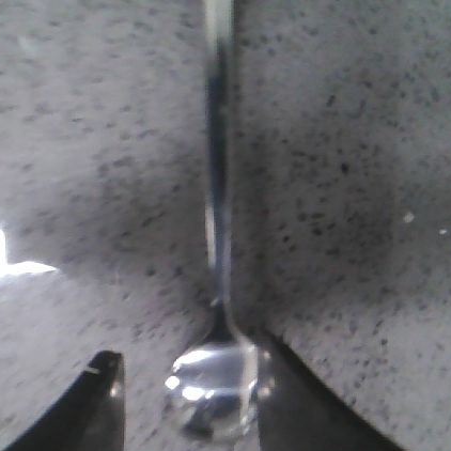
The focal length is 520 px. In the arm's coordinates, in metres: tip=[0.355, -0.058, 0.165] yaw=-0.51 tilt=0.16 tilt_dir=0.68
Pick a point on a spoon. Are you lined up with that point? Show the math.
Spoon: at (211, 384)
Going straight down, the gripper lands at: (186, 307)
Gap right in the image ≈ 0.007 m
Gap up in the image ≈ -0.027 m
Image right, in the arm's axes = (cos(yaw), sin(yaw)) = (cos(-0.51), sin(-0.51)) = (0.873, -0.488)
Image up, in the arm's axes = (-sin(yaw), cos(yaw)) = (0.488, 0.873)
Move = gap right · image right + gap up · image up = 0.007 · (0.873, -0.488) + (-0.027) · (0.488, 0.873) = (-0.007, -0.027) m
Goal = tip + move = (0.355, -0.058) + (-0.007, -0.027) = (0.348, -0.085) m
Length of the move = √((-0.007)² + (-0.027)²) = 0.028 m
Lined up (within 0.02 m)? 0.028 ≥ 0.02, so no
